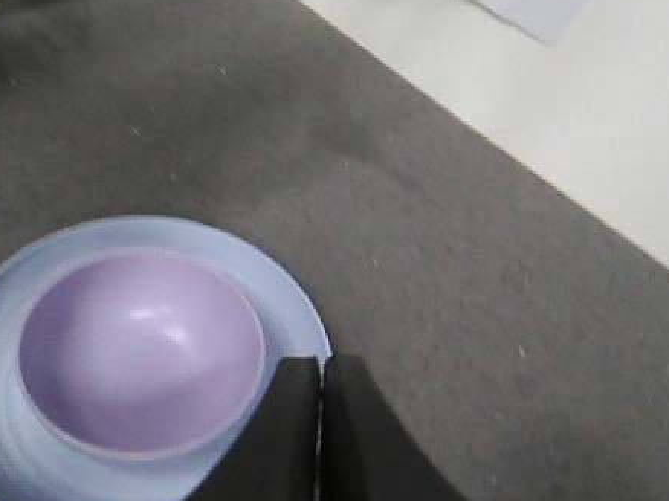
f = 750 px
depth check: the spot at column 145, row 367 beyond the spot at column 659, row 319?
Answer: No
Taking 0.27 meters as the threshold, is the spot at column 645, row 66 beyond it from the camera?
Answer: Yes
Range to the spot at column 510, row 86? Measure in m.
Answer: 0.659 meters
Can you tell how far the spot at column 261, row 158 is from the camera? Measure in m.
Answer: 0.627 meters
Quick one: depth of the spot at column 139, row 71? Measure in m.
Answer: 0.653 meters
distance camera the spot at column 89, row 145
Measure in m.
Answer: 0.581 meters
